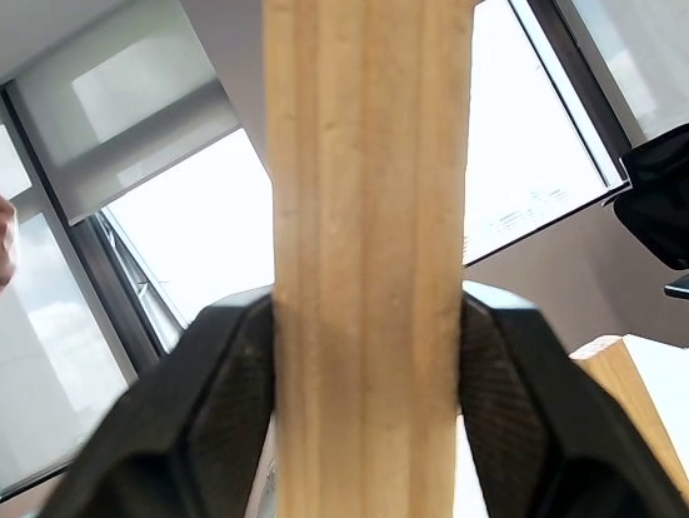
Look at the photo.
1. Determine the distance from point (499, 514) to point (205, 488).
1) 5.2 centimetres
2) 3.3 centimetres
1
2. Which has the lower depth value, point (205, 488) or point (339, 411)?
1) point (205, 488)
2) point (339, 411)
1
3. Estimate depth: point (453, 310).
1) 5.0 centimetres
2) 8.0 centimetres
2
